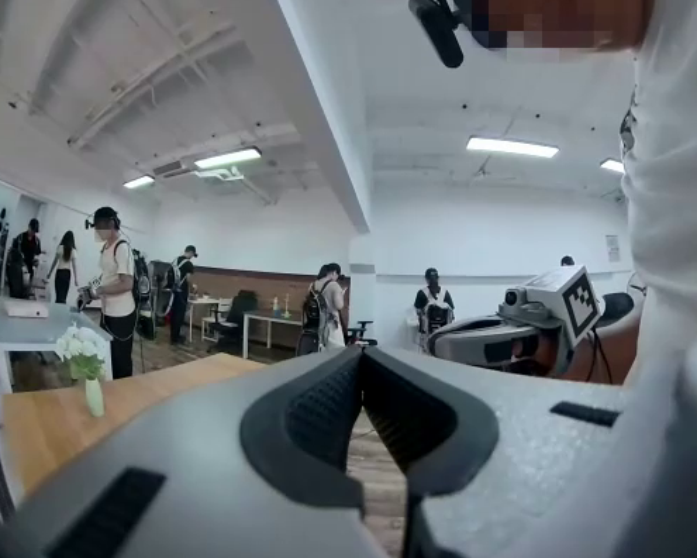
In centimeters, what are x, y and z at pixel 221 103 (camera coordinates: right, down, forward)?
(-171.0, -221.4, 196.6)

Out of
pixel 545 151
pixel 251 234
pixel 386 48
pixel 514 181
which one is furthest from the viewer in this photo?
pixel 251 234

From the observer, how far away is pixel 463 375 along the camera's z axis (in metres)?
0.069

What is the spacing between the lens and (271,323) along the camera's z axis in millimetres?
3867

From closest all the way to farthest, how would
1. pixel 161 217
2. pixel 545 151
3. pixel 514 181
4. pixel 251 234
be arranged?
pixel 545 151 → pixel 514 181 → pixel 251 234 → pixel 161 217

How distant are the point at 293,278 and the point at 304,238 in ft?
2.441

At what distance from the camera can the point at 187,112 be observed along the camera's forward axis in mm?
2030

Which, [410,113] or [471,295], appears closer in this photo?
[410,113]

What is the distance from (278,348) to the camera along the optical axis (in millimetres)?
3789

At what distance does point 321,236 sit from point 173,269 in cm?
270.1

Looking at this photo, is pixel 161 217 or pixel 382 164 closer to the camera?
pixel 382 164

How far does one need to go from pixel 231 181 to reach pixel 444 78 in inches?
140.77

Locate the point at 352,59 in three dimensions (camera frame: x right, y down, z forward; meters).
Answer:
(0.020, -2.035, 1.361)

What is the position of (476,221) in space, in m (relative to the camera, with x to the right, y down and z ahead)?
(2.194, -0.922, 3.181)

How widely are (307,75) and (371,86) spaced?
1.713m

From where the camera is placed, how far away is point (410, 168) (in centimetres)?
302.6

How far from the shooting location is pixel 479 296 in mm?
3198

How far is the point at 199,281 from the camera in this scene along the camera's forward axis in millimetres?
4207

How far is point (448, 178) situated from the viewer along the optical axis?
3092 millimetres

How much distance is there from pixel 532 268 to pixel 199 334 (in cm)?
634.9

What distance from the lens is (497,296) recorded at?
3.133 m

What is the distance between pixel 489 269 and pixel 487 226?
753 mm
